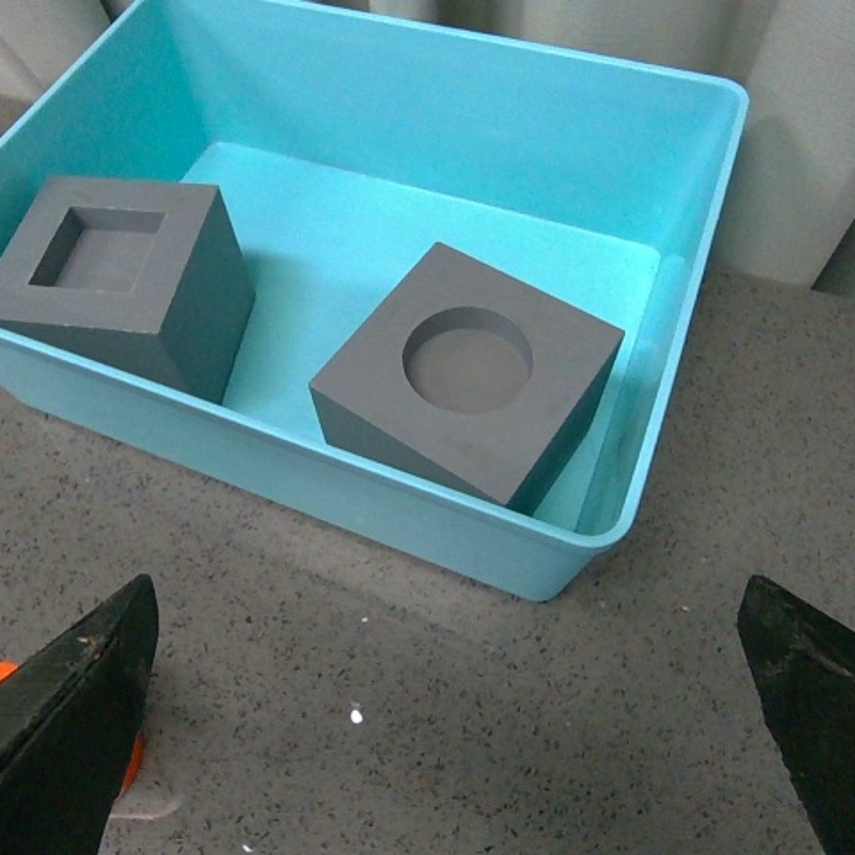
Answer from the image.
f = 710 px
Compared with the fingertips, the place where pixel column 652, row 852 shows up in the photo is lower.
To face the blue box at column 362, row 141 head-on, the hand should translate 1.8 cm left and 1.0 cm up.
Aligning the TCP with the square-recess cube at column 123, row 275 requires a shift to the left.
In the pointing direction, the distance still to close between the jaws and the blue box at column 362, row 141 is 38.4 cm.
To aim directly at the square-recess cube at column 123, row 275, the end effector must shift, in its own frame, down.
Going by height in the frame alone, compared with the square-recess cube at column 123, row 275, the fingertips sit lower.
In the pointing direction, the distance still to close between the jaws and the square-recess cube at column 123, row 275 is 24.6 cm.
